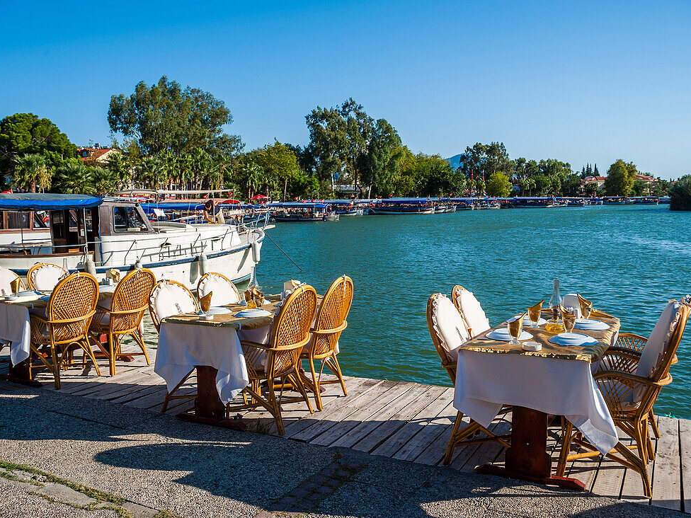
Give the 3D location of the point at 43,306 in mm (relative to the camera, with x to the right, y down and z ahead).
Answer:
(-3491, 552, 6300)

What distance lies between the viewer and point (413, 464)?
13.9 feet

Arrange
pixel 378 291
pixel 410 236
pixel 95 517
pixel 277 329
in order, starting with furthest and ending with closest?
1. pixel 410 236
2. pixel 378 291
3. pixel 277 329
4. pixel 95 517

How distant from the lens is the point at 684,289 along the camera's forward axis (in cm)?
2158

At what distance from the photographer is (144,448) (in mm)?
4533

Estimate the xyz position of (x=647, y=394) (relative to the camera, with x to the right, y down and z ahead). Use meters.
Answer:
(2.13, 0.96, 3.89)

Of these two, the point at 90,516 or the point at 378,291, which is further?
the point at 378,291

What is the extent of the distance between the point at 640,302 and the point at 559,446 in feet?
54.4

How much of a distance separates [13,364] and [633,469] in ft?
20.3

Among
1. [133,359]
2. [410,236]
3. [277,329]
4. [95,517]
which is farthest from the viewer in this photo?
[410,236]

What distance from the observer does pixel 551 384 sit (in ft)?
12.5

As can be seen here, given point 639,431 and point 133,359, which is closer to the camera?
point 639,431

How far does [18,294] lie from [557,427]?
6.25m

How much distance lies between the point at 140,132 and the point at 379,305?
2332 inches

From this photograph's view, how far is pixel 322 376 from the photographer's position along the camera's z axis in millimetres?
6915

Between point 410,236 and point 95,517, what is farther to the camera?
point 410,236

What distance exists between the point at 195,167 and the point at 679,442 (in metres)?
70.8

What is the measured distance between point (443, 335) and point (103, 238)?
1378cm

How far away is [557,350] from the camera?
3934mm

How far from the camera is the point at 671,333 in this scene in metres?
3.79

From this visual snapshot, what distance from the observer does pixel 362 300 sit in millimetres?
19945

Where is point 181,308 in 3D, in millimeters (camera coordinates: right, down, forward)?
(-1840, 560, 6133)

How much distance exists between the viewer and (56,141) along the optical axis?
68559 mm
